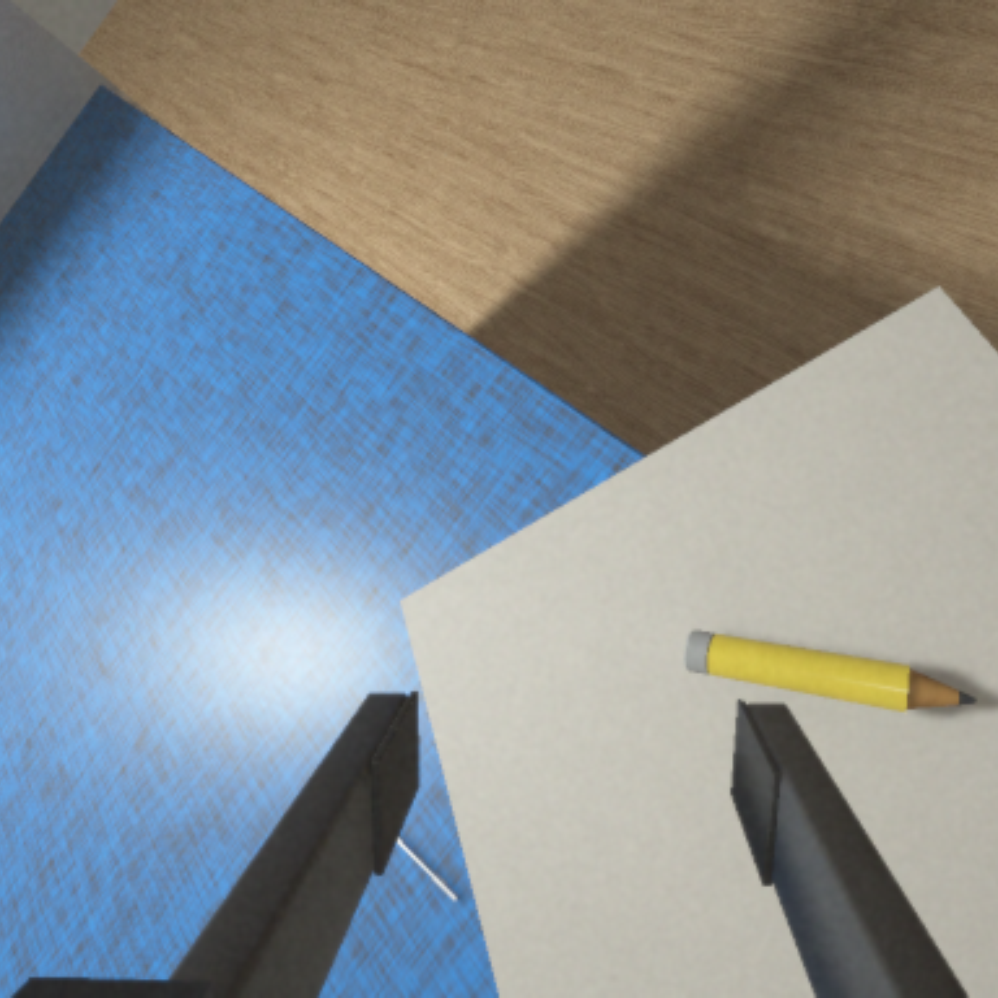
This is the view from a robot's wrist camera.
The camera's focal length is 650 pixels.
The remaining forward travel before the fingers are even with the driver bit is 15.5 cm.
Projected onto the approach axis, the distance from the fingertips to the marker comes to 11.4 cm.
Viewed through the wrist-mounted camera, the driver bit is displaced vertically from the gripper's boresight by 16.1 cm down.
